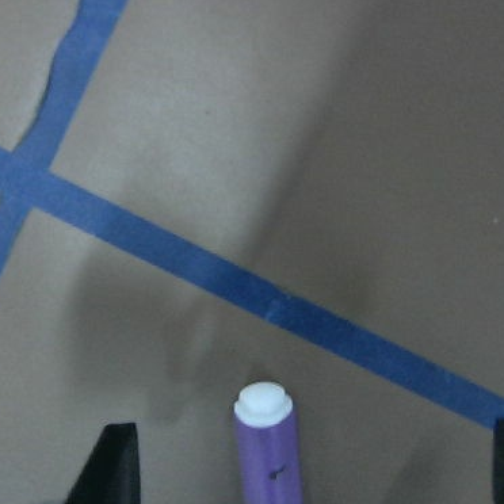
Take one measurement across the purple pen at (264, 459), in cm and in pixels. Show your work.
Real size ~ 1.5 cm
Edge pixels: (240, 462), (296, 457)
Size in the image = sqrt((296 - 240)**2 + (462 - 457)**2) = 56 px
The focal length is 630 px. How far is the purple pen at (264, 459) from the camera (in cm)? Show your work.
Depth = focal length * real size / size in the image = 630 * 1.5 / 56 = 16.9 cm
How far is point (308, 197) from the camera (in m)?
0.16
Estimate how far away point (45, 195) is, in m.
0.16
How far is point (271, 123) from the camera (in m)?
0.15
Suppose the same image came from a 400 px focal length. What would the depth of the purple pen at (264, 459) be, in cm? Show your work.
Depth = focal length * real size / size in the image = 400 * 1.5 / 56 = 10.7 cm
